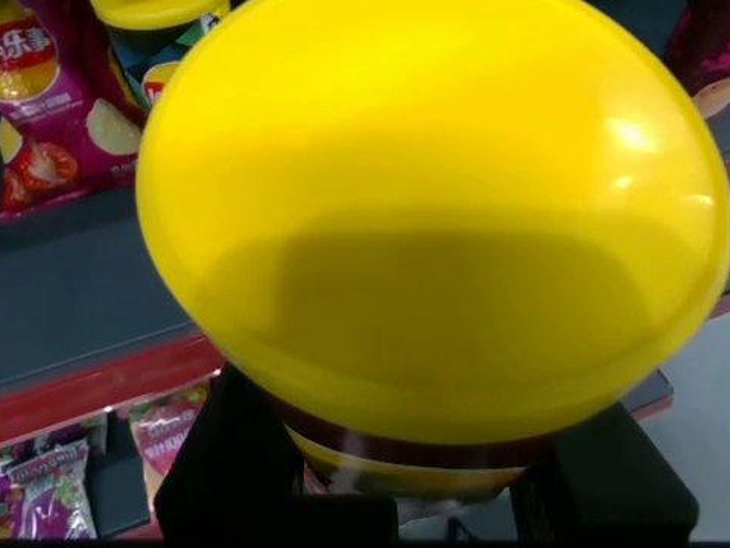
(1) Camera distance of pixel 53,111? (in cm) Return JSON.
Solution: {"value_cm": 40.3}
(2) Hey, which is nearer the camera, pixel 28,32 or pixel 25,229? Return JSON.
Solution: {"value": "pixel 28,32"}
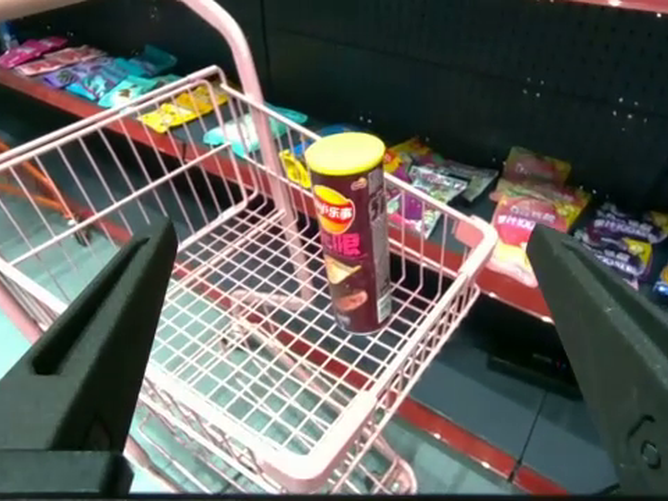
(3) Camera distance of the can at 350,230? (in cm) Return JSON.
Solution: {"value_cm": 40.9}
(4) Hey, which is nearer the camera, pixel 64,267 or pixel 560,57? Return JSON.
Solution: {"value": "pixel 560,57"}
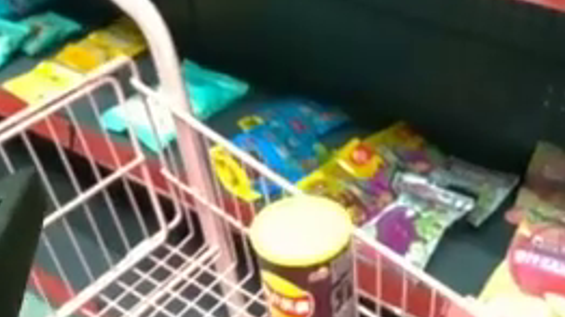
(5) Camera distance of pixel 61,31? (in cm) Return JSON.
Solution: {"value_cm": 127.1}
(6) Hey, which is nearer the camera, pixel 195,63 or pixel 229,175? Return JSON.
Solution: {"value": "pixel 229,175"}
